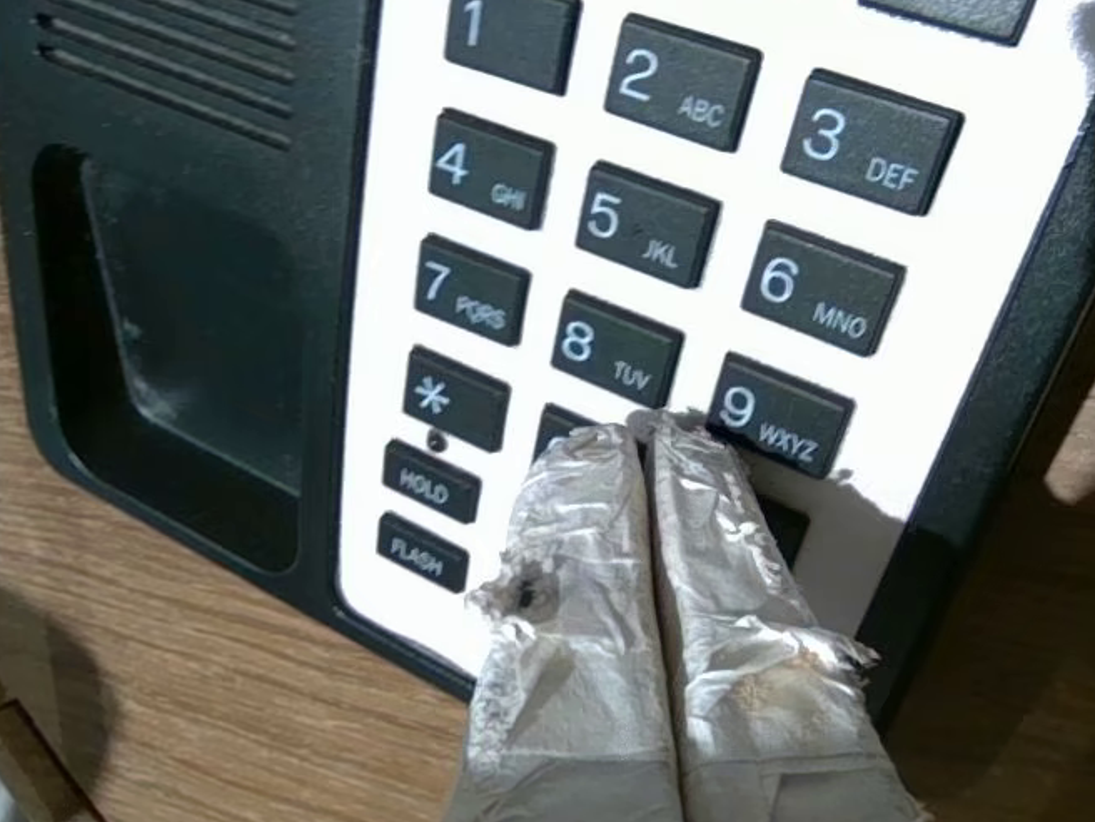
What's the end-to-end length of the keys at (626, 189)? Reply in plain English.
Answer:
The true length of the keys at (626, 189), not its pixel size, is 14 millimetres.
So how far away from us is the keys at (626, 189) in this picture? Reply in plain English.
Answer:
The keys at (626, 189) has a depth from the camera of 113 millimetres.
